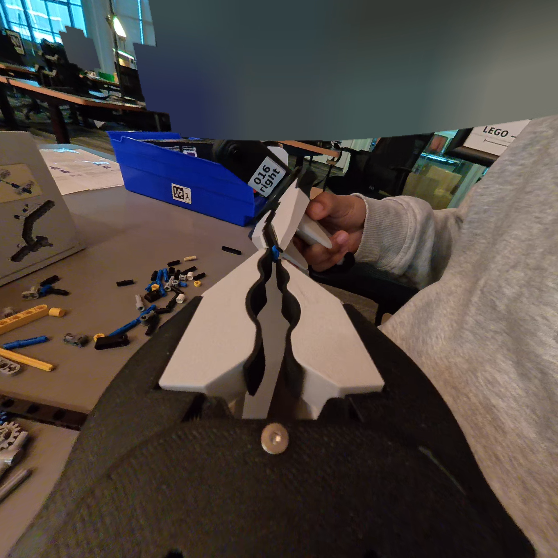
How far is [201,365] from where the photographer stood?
69 mm

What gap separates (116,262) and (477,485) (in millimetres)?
348

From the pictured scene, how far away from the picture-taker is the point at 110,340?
0.20m

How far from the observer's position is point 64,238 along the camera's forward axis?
273 millimetres

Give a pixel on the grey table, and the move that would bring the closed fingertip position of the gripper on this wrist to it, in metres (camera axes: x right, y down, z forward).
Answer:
(121, 235), offset (-0.230, -0.049, 0.189)

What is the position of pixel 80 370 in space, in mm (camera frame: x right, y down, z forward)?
(-151, 70, 178)

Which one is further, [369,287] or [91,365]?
[369,287]

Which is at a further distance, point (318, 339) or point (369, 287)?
point (369, 287)

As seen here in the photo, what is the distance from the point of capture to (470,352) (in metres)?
0.17

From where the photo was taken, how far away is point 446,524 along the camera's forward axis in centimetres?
4.0

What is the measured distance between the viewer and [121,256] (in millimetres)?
302

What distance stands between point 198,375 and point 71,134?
5035 millimetres

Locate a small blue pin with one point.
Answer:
[275, 251]

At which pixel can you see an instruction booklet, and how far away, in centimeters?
(30,208), 24.0 centimeters

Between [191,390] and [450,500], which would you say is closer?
[450,500]

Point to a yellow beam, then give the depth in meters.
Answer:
(22, 320), 0.196 meters

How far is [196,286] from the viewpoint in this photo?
0.28 m

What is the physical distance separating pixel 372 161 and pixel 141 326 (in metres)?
2.44

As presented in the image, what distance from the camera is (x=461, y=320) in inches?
7.36

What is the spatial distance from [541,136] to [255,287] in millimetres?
261

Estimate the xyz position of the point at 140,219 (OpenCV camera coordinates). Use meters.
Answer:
(-0.233, -0.100, 0.393)

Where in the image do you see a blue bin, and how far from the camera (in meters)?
(181, 178), 0.428 meters
